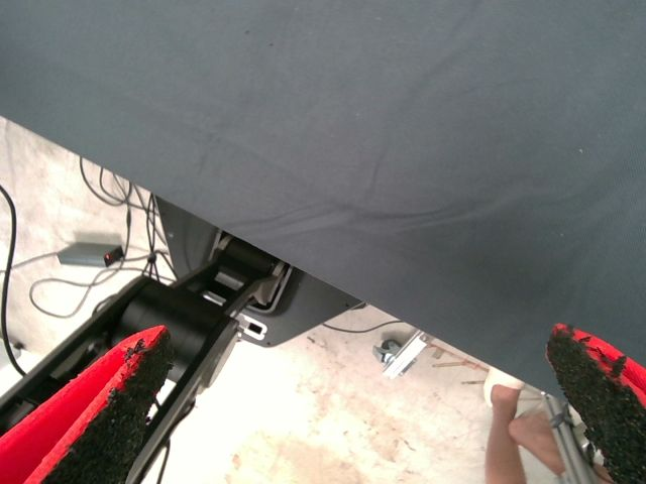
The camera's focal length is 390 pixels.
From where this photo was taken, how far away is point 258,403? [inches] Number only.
59
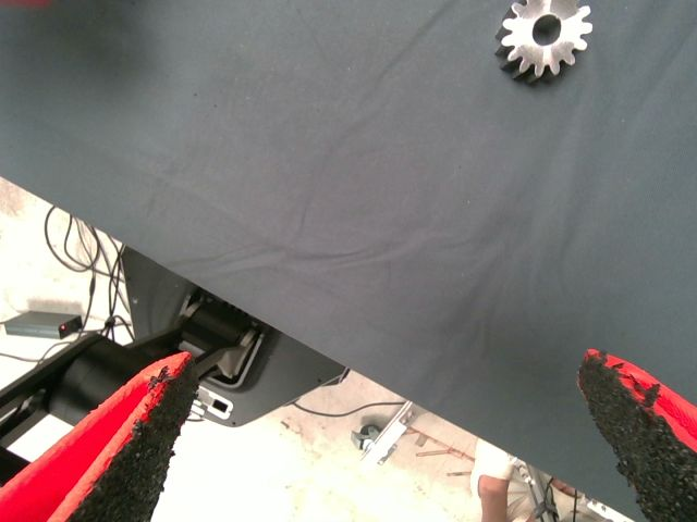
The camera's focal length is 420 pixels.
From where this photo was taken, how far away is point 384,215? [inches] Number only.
13
